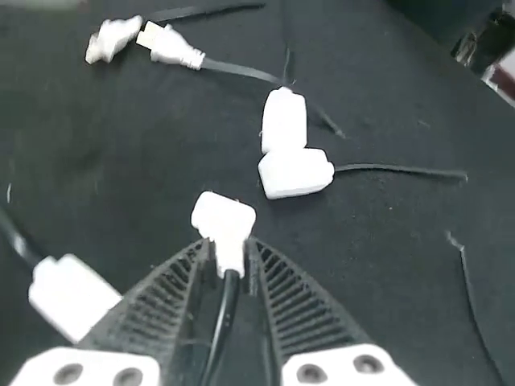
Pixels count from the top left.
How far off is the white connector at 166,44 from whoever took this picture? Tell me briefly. It's roughly 28.8 cm from the lens.
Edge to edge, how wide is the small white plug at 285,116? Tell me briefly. The small white plug at 285,116: about 3.3 cm.
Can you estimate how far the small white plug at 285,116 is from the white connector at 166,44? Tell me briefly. ~11.1 cm
